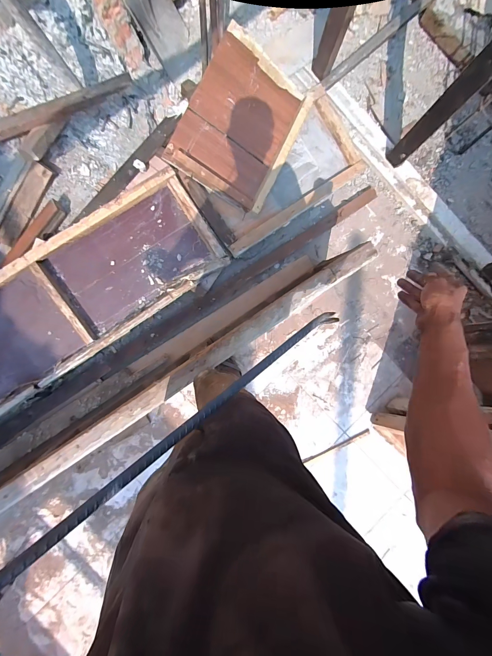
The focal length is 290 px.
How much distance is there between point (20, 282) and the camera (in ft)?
3.40

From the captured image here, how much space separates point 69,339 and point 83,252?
1.122 feet

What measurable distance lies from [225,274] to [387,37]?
3.782 feet

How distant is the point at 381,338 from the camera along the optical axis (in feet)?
4.32

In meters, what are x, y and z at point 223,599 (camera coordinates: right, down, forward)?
(-0.016, 0.193, 0.206)

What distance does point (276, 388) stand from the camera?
1300mm

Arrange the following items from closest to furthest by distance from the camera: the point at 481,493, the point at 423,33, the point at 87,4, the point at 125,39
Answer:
the point at 481,493 → the point at 87,4 → the point at 125,39 → the point at 423,33

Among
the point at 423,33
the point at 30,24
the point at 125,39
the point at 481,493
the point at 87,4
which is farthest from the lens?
the point at 423,33

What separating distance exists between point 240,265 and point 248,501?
1.04 metres

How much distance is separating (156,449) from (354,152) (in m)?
1.35

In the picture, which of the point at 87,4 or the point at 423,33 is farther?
the point at 423,33

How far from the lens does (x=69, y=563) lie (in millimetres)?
1221

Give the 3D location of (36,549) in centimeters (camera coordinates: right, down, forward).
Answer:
(-26.2, 27.7, 36.2)

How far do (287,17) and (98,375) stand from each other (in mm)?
1709

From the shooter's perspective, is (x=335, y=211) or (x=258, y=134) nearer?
(x=258, y=134)

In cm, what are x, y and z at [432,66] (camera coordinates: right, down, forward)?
(80.4, -112.9, 124.9)

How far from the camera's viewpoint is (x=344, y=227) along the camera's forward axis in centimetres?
127.6

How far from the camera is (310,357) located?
4.289 ft

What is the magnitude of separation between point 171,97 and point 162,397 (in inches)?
48.41

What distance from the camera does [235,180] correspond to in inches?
43.56

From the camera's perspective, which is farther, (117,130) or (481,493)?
(117,130)

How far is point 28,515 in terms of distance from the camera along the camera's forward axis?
118.2 cm

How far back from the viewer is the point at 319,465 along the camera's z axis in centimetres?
131.0
